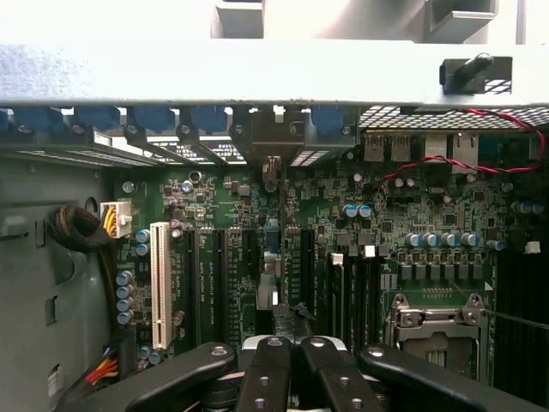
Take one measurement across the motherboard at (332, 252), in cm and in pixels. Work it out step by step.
Physical span ≈ 27.4 cm
Endpoints: (117, 240), (497, 262)
Apparent span = √((497 - 117)² + (262 - 240)²) = 381 px
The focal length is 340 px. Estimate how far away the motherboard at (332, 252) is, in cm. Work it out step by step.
Depth = focal length × physical span / apparent span = 340 × 27.4 / 381 = 24.5 cm
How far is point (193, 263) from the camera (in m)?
0.233
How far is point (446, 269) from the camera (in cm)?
23.9
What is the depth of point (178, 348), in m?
0.242
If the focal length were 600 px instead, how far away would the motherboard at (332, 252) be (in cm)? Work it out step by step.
Depth = focal length × physical span / apparent span = 600 × 27.4 / 381 = 43.1 cm
